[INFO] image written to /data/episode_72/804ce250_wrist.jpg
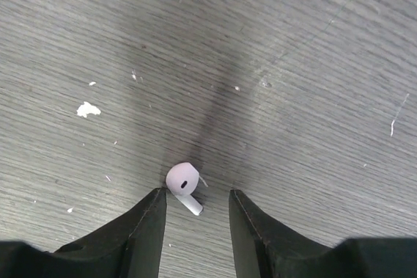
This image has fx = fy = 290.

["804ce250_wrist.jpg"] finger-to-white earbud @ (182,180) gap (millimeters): 12
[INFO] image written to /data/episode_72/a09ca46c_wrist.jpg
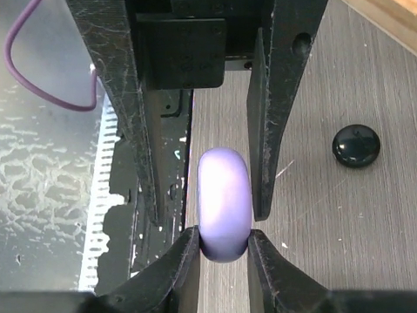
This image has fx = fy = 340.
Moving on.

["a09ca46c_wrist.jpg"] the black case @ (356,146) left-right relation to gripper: right
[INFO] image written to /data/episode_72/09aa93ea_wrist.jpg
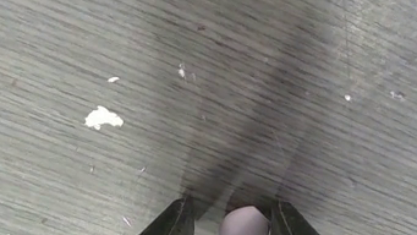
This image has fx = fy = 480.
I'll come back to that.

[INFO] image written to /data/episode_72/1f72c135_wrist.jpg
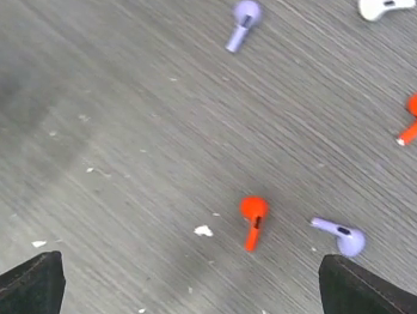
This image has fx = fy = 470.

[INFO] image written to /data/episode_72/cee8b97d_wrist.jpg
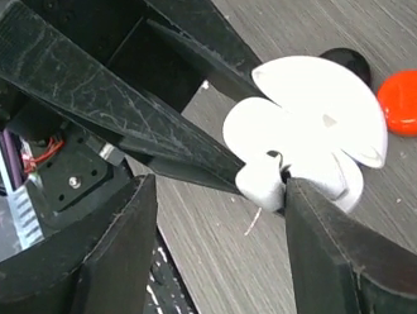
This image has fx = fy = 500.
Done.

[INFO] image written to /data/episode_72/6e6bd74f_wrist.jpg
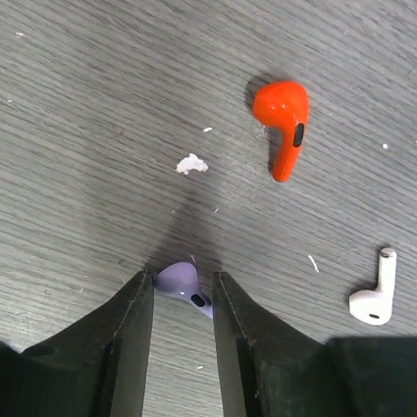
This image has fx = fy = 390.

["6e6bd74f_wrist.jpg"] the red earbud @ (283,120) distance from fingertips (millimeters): 69
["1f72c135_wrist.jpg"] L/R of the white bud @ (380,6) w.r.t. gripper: right
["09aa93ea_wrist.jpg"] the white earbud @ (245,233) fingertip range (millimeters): 8
